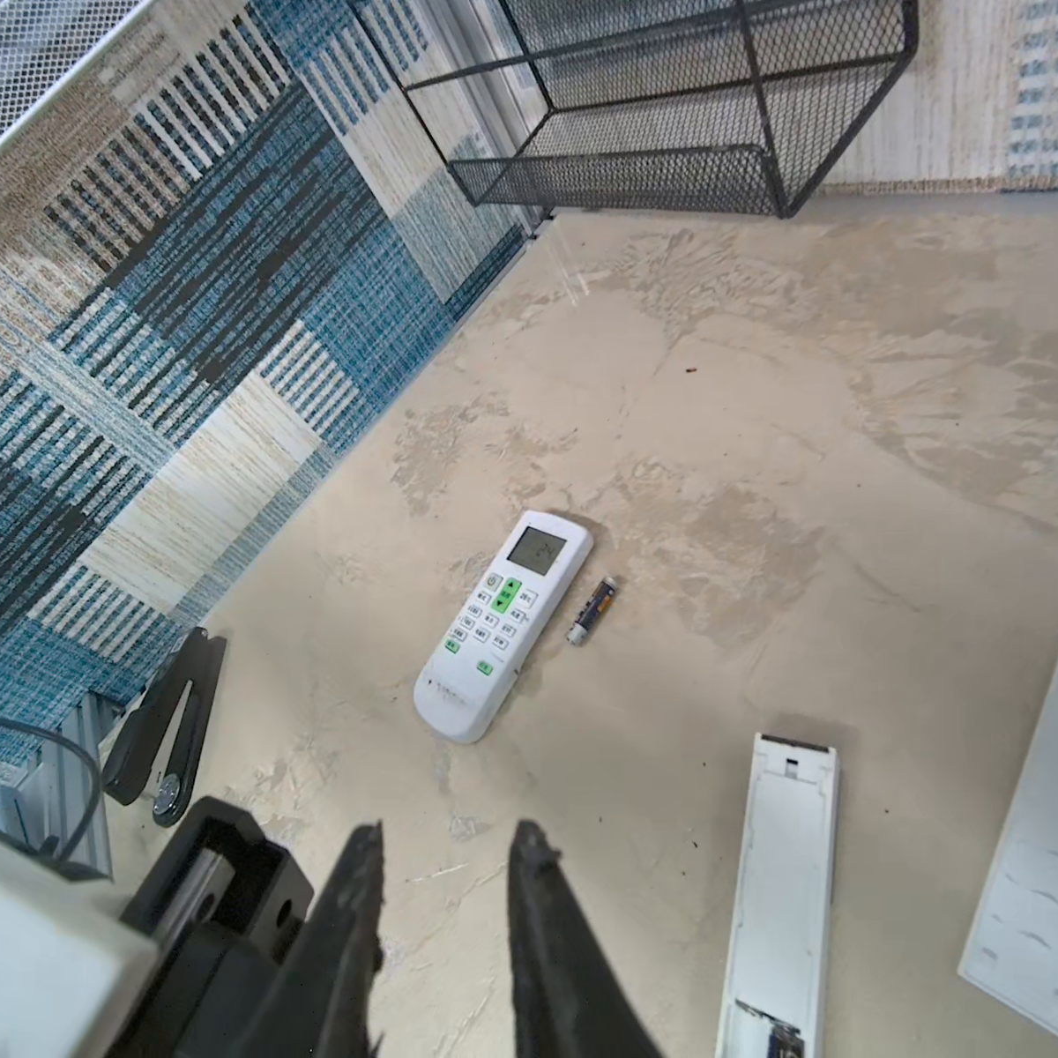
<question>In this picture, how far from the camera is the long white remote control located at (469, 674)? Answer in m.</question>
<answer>Around 0.361 m</answer>
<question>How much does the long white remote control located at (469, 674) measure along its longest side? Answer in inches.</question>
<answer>Around 5.8 in</answer>
